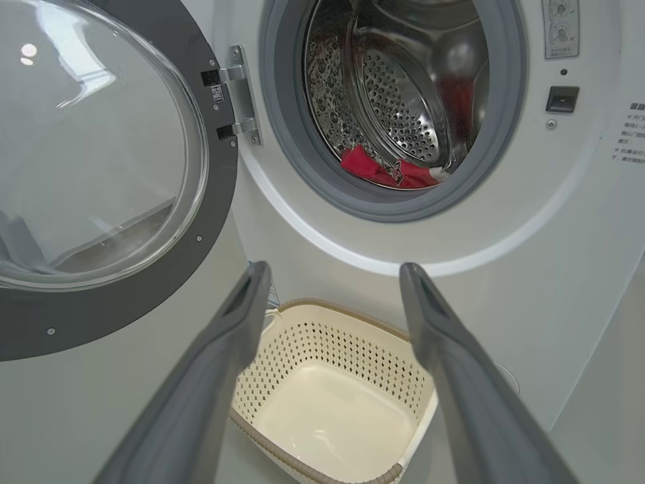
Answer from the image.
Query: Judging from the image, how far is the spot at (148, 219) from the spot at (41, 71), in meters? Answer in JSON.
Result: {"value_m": 0.180}
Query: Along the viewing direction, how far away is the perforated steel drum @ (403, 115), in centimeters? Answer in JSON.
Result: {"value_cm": 71.0}
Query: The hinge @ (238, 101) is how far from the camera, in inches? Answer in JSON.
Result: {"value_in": 18.4}
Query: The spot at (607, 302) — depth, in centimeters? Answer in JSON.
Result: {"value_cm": 31.0}
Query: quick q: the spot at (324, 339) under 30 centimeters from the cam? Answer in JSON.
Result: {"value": false}
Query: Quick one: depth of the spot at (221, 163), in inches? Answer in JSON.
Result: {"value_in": 18.1}
